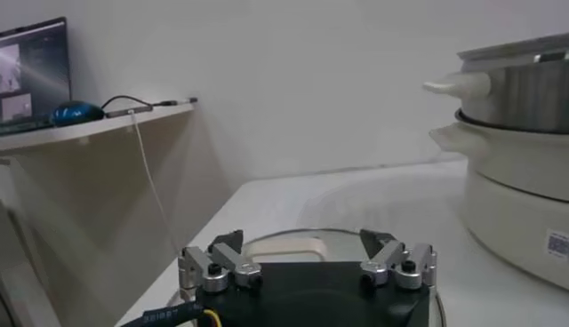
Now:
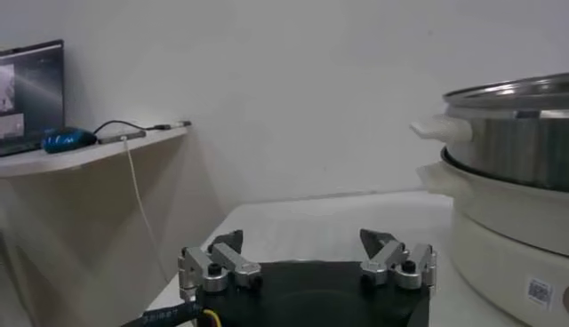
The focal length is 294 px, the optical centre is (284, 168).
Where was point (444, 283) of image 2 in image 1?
[458, 246]
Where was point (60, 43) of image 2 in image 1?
[63, 21]
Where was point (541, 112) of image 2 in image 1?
[566, 53]
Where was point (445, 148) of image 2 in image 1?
[460, 109]
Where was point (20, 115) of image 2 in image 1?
[28, 96]
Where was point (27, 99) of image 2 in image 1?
[33, 80]
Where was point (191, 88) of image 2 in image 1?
[196, 63]
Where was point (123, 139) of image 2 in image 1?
[130, 112]
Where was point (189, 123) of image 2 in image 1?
[196, 100]
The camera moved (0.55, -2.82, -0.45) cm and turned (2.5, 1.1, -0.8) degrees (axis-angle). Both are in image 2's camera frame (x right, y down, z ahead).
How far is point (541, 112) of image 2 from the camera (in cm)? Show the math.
Match in image 1: (566, 53)
Lens distortion: small
With the camera's turn undone = (566, 53) rotated by (-2.5, -1.1, 0.8) degrees = (553, 73)
Shift in y = 73 − 112 = -39 px
Pixels from centre = 73 − 168 = -95 px
Depth = (focal length × move down − pixels from centre × move ahead) ÷ shift = (294 × (-2.82) − (-95) × (-0.45)) ÷ (-39) = (-829.08 − 42.75) ÷ (-39) = -871.83 ÷ (-39) = 22.4 cm
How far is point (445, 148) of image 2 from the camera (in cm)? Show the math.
Match in image 1: (460, 109)
Lens distortion: small
With the camera's turn undone = (460, 109) rotated by (-2.5, -1.1, 0.8) degrees = (452, 125)
Shift in y = 125 − 148 = -23 px
Pixels from centre = 125 − 168 = -43 px
Depth = (focal length × move down − pixels from centre × move ahead) ÷ shift = (294 × (-2.82) − (-43) × (-0.45)) ÷ (-23) = (-829.08 − 19.35) ÷ (-23) = -848.43 ÷ (-23) = 36.9 cm
